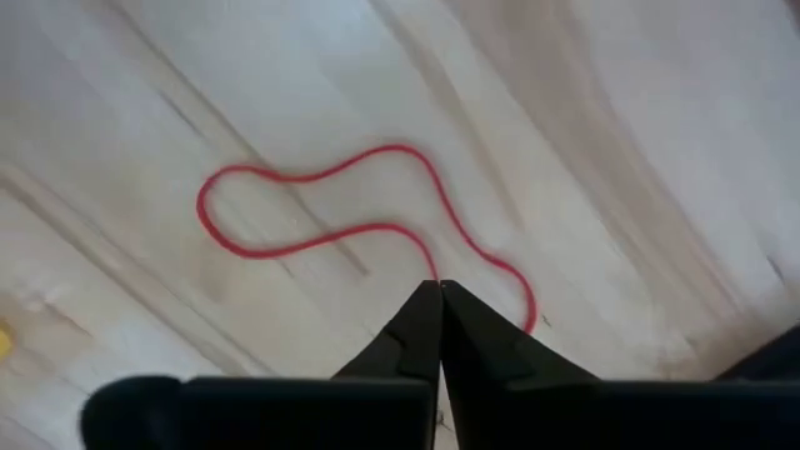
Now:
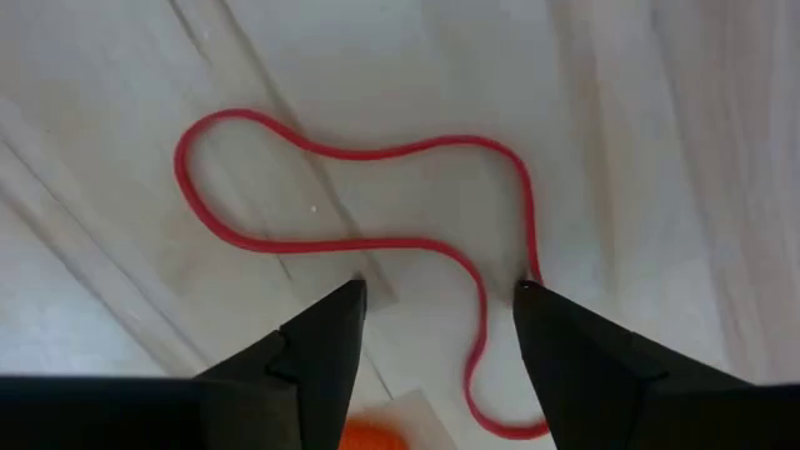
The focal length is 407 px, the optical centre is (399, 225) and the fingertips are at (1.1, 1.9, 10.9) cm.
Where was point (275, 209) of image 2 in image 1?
[269, 227]
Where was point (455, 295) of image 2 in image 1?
[407, 257]
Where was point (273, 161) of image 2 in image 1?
[260, 195]
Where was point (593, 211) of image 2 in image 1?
[483, 175]
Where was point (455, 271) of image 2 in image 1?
[402, 240]
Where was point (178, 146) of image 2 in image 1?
[197, 201]
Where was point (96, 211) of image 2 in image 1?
[153, 257]
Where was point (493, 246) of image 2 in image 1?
[423, 215]
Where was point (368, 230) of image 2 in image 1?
[334, 226]
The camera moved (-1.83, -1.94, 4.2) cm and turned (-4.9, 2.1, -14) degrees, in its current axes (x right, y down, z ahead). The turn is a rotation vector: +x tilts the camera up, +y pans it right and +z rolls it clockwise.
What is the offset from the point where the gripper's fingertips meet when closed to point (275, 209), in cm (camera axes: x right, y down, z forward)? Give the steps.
Match in image 1: (269, 227)
Lens distortion: small
Without the rotation = (269, 227) rotated by (4.9, -2.1, 14) degrees = (259, 158)
Parallax in y = 158 − 209 = -51 px
Pixels from centre = 158 − 225 = -67 px
Depth = (focal length × move down − pixels from centre × move ahead) ÷ parallax = (407 × (-1.94) − (-67) × 4.2) ÷ (-51) = (-789.58 − (-281.4)) ÷ (-51) = -508.18 ÷ (-51) = 10.0 cm
Right of the camera = (x − centre x) × depth ÷ focal length = (275 − 399) × 10.0 ÷ 407 = -3.0 cm
Down from the camera = (y − centre y) × depth ÷ focal length = (209 − 225) × 10.0 ÷ 407 = -0.4 cm
Offset = (right, down, depth) − fingertips = (-3.0, -0.4, 10.0) − (1.1, 1.9, 10.9) = (-4.1, -2.3, -0.9) cm
Would closing now pinch that exact spot? no
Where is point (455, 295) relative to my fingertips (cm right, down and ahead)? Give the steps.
Match in image 1: (407, 257)
Lens distortion: small
Without the rotation = (407, 257) rotated by (4.9, -2.1, 14) degrees = (388, 222)
Parallax in y = 222 − 295 = -73 px
Pixels from centre = 222 − 225 = -3 px
Depth = (focal length × move down − pixels from centre × move ahead) ÷ parallax = (407 × (-1.94) − (-3) × 4.2) ÷ (-73) = (-789.58 − (-12.6)) ÷ (-73) = -776.98 ÷ (-73) = 10.6 cm
Right of the camera = (x − centre x) × depth ÷ focal length = (455 − 399) × 10.6 ÷ 407 = 1.5 cm
Down from the camera = (y − centre y) × depth ÷ focal length = (295 − 225) × 10.6 ÷ 407 = 1.8 cm
Offset = (right, down, depth) − fingertips = (1.5, 1.8, 10.6) − (1.1, 1.9, 10.9) = (0.4, -0.1, -0.3) cm
Would closing now pinch that exact spot? yes
